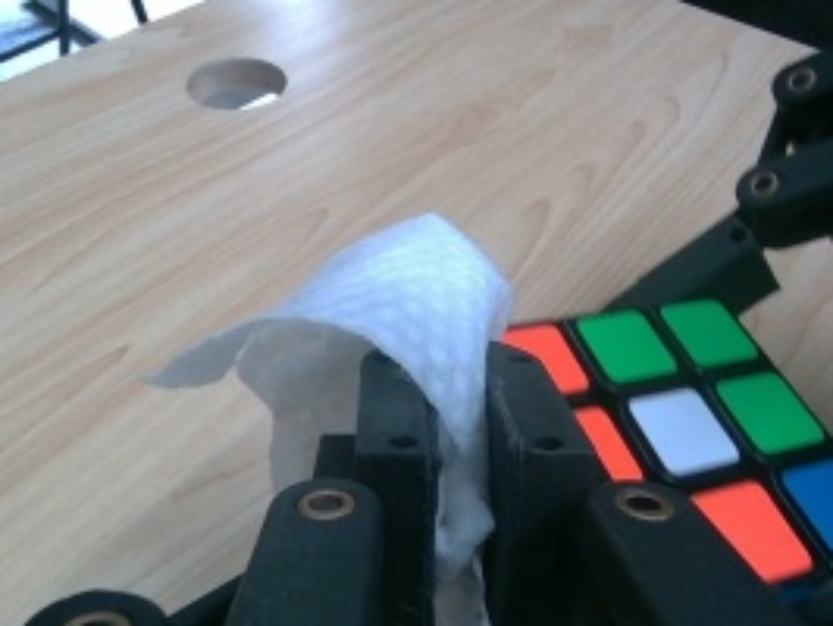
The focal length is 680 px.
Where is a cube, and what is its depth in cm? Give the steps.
Pixel: (687, 430)
Opposite edges: (604, 312), (814, 573)
Size in the image = √((814 - 604)² + (573 - 312)²) = 335 px
Physical size ≈ 5.4 cm
Depth = focal length × physical size / size in the image = 680 × 5.4 / 335 = 11.0 cm
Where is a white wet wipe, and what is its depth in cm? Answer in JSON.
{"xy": [393, 314], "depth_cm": 9.1}
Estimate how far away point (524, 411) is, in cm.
8.3
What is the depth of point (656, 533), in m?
0.065
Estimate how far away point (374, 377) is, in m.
0.093
